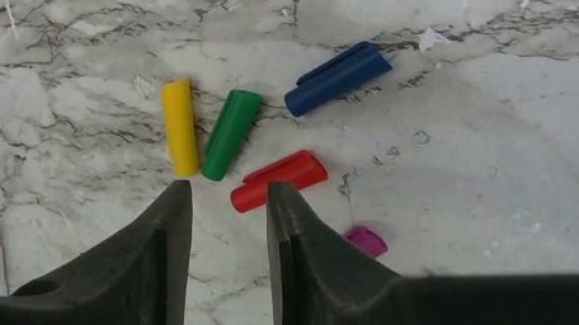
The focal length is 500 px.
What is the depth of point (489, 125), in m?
0.18
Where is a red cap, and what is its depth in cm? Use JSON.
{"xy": [299, 169], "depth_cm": 20.0}
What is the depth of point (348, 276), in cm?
7.7
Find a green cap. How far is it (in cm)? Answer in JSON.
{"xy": [234, 122], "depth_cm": 20.5}
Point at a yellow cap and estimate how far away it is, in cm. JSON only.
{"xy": [178, 106], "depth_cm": 21.1}
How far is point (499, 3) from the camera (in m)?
0.17
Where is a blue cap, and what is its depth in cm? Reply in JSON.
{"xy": [361, 62], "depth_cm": 18.3}
